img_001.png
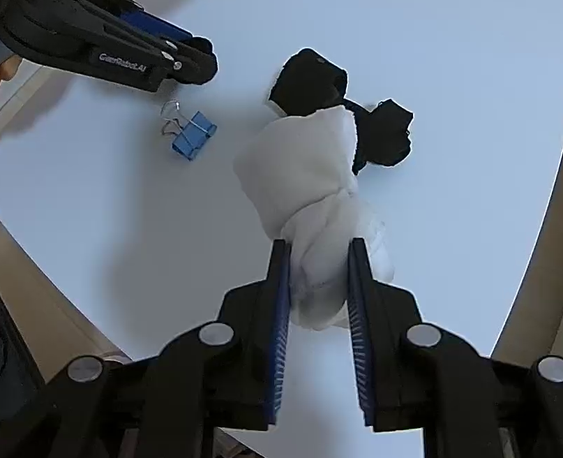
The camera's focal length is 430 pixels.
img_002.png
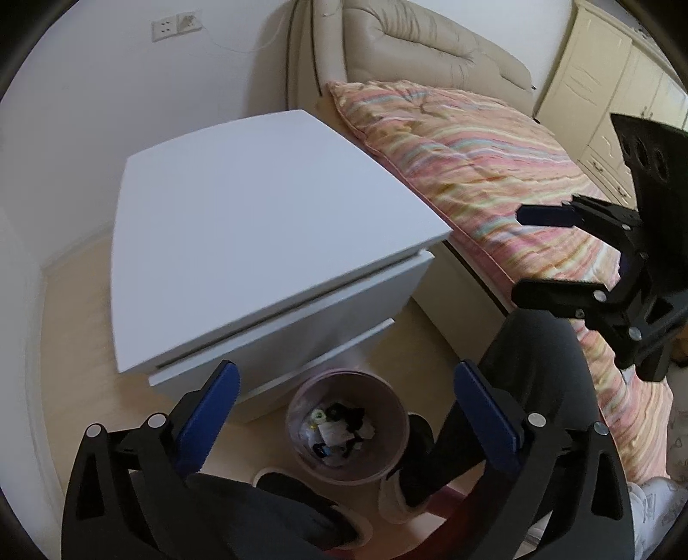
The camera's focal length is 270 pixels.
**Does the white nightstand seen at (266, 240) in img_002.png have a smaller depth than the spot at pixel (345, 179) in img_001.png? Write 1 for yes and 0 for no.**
0

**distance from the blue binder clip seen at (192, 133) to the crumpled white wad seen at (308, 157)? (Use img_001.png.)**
12.7 centimeters

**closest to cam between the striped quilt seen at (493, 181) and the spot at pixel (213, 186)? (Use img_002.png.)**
The spot at pixel (213, 186)

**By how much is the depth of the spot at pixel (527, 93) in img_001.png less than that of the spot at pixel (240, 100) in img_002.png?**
49.7 centimeters

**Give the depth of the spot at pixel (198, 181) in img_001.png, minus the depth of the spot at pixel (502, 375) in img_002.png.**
-4.9 centimeters

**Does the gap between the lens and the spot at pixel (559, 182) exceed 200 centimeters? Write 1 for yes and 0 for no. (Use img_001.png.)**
0

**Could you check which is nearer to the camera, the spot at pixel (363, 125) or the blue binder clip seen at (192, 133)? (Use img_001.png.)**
The spot at pixel (363, 125)

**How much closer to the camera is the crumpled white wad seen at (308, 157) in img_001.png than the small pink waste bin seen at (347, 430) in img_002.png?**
38.8 centimeters

